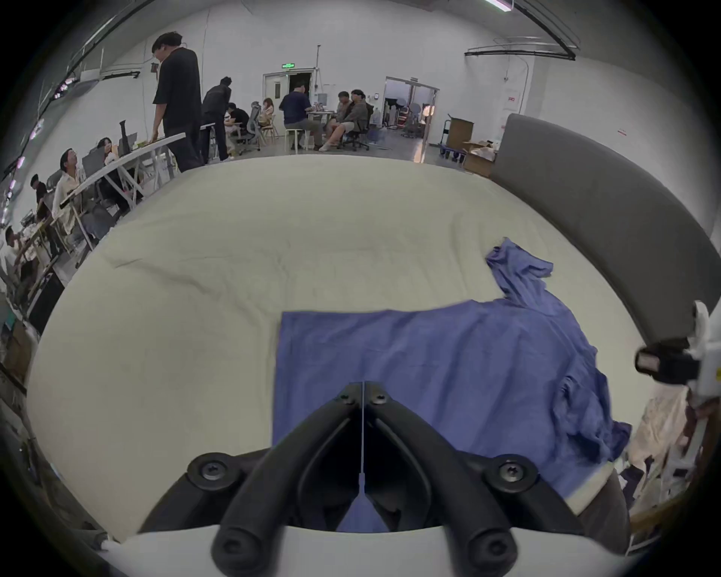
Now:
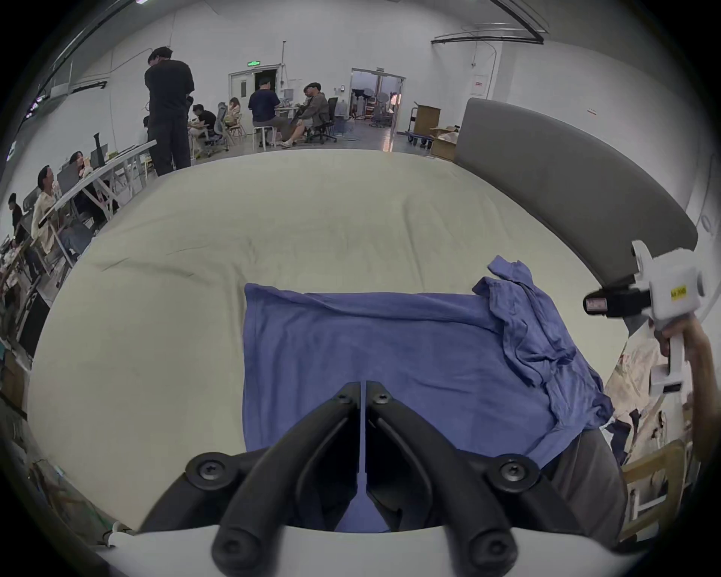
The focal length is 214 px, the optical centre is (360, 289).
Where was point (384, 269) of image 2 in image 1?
[431, 307]
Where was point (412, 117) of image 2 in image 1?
[445, 130]
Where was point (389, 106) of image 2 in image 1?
[422, 117]
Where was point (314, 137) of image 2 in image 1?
[346, 144]
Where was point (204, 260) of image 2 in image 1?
[220, 274]
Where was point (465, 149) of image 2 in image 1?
[502, 166]
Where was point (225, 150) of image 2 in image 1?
[256, 150]
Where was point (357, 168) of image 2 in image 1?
[395, 179]
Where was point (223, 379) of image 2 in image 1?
[234, 430]
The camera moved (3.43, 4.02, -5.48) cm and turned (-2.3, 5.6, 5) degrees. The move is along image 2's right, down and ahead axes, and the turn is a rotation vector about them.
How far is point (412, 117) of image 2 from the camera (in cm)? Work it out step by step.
Match in image 1: (445, 130)
Lens distortion: too large to triangulate
Estimated depth ≈ 446.9 cm
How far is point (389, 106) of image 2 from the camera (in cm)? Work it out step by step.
Match in image 1: (422, 117)
Lens distortion: too large to triangulate
Estimated depth ≈ 533.7 cm
